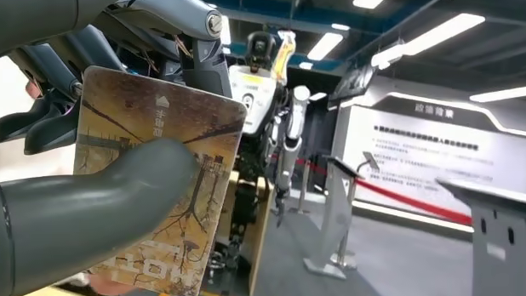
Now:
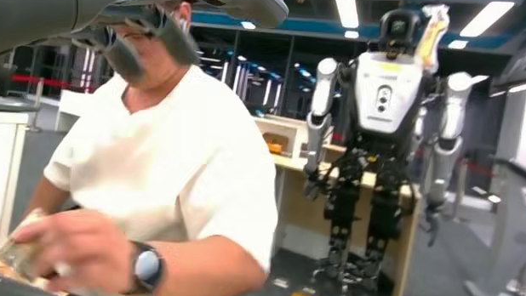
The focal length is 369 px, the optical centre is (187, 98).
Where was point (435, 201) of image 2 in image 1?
[282, 189]
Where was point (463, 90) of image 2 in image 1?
[304, 100]
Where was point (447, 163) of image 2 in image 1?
[291, 158]
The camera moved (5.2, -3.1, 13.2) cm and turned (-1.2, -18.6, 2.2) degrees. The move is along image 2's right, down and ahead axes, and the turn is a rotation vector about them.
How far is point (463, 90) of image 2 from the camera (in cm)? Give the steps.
Match in image 1: (304, 100)
Lens distortion: small
Corrected for the turn = (304, 100) rotated by (1.2, 18.6, -2.2) degrees = (457, 84)
Shift in x = 457 - 463 = -6 px, too small to triangulate
Depth by eye: about 159.1 cm
